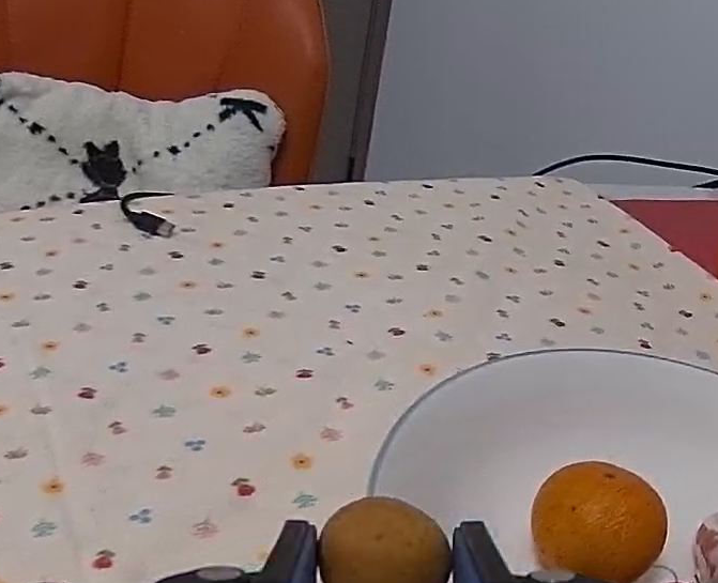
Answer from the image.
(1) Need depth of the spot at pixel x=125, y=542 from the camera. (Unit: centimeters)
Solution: 23.6 cm
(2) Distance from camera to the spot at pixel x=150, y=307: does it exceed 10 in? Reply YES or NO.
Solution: YES
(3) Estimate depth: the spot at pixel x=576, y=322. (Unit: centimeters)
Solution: 39.9 cm
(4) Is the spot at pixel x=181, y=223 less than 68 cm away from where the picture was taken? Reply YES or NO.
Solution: YES
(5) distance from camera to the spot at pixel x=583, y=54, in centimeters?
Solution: 124.2 cm
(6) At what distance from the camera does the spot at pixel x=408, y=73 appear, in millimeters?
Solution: 1730 mm
